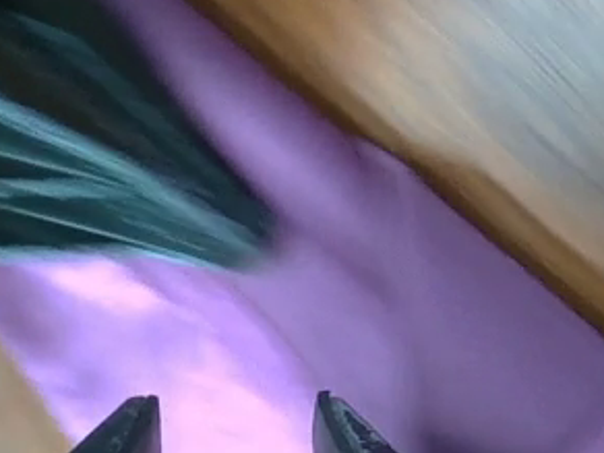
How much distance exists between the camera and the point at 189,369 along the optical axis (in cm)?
22.5

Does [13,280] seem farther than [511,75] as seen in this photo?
Yes

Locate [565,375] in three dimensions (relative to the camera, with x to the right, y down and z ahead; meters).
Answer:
(0.045, 0.026, 0.141)

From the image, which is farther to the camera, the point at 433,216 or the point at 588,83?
the point at 433,216

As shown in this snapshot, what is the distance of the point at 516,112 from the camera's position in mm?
142

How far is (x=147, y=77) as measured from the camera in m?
0.173

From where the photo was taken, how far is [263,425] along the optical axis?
0.208 meters

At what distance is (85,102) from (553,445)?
0.107 meters

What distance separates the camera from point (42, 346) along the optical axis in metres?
0.271

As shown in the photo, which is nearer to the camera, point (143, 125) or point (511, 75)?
point (511, 75)

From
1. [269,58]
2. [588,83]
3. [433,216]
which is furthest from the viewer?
[269,58]

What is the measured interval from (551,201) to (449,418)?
0.047 metres

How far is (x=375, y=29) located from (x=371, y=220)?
3.6 centimetres

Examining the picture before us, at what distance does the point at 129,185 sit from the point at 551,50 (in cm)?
8.4

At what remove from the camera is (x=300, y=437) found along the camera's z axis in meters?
0.198

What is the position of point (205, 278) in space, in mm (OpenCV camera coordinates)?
(-24, 13, 205)

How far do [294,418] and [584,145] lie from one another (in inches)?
3.87

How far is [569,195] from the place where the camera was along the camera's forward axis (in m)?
0.138

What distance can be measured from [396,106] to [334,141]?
0.054ft

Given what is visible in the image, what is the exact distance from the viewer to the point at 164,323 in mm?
229

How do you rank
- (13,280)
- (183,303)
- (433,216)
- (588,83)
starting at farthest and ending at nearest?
(13,280) → (183,303) → (433,216) → (588,83)

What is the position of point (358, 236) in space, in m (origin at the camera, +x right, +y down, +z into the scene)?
(0.011, 0.002, 0.168)

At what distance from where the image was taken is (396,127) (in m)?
0.160
